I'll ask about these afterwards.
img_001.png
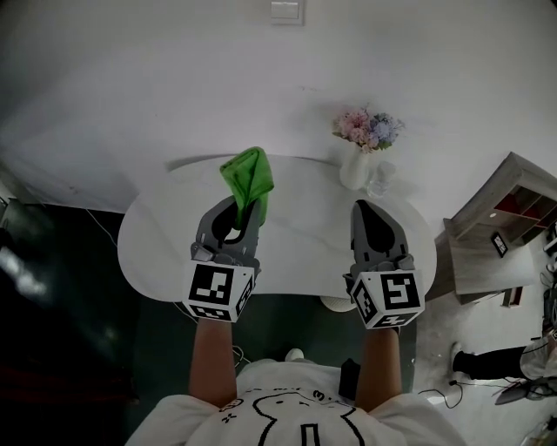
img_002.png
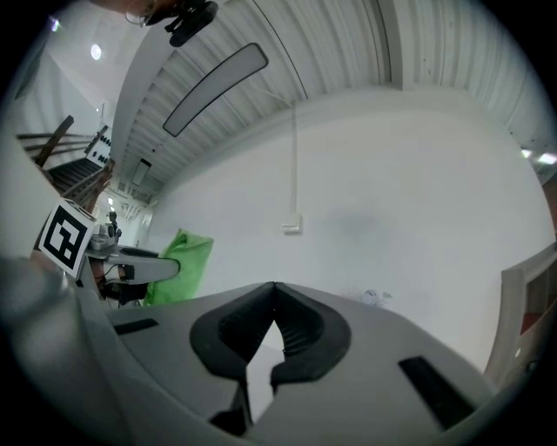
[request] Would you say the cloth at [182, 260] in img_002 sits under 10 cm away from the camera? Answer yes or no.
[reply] No
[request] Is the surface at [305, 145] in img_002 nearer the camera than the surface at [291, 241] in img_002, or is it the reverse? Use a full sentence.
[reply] Checking the surface at [305, 145] in img_002 against the surface at [291, 241] in img_002, the one with less depth is the surface at [291, 241] in img_002.
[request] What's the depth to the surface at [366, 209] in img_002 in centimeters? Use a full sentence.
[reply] Along the camera's viewing axis, the surface at [366, 209] in img_002 is 48.7 cm out.
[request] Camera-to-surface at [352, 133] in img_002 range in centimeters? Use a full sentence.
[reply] The estimated depth of the surface at [352, 133] in img_002 from the camera is 63.7 cm.
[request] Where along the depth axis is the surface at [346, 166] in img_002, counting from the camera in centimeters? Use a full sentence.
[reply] From the lens, the surface at [346, 166] in img_002 is about 59.2 cm away.
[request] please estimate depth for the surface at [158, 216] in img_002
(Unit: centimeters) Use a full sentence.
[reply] The scene depth at the surface at [158, 216] in img_002 is 193.5 cm.
